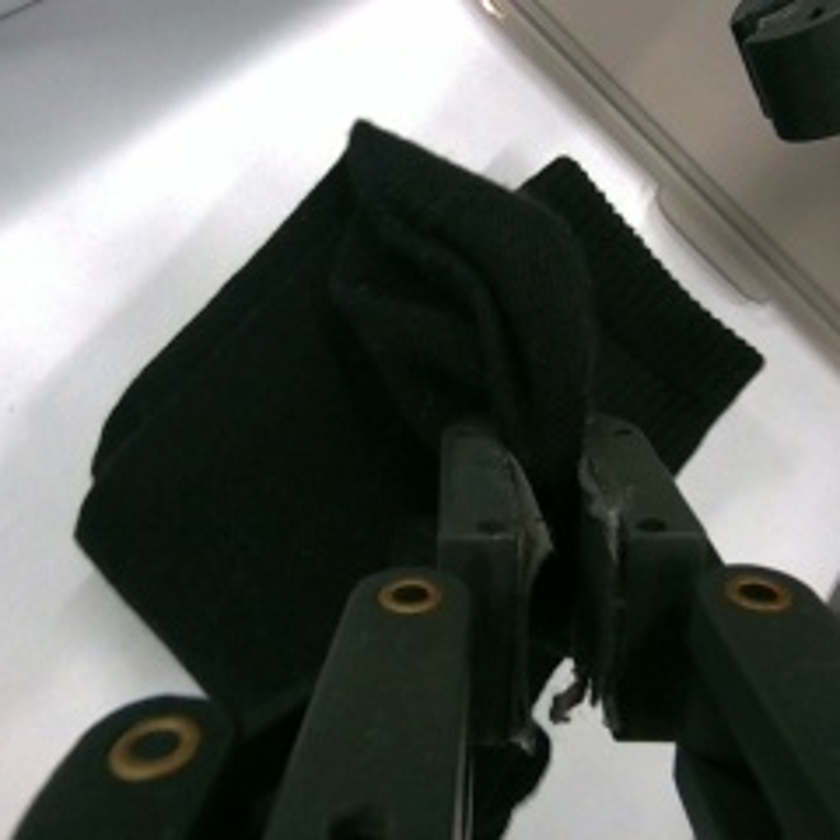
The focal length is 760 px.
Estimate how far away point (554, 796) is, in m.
0.17
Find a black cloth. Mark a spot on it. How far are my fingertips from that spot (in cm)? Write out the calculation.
Where the fingertips would meet: at (540, 471), depth: about 11.4 cm
Black cloth: at (446, 299), depth: about 10.1 cm
Forward = object depth - fingertip depth = 10.1 - 11.4 = -1.3 cm
Right of the fingertips: about -1.3 cm
Down from the fingertips: about -2.4 cm
Straight-line distance = sqrt(forward^2 + right^2 + down^2) = sqrt((-1.3)^2 + (-1.3)^2 + (-2.4)^2) = 3.0 cm
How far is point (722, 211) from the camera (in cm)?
20.9
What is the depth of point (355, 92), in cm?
18.0
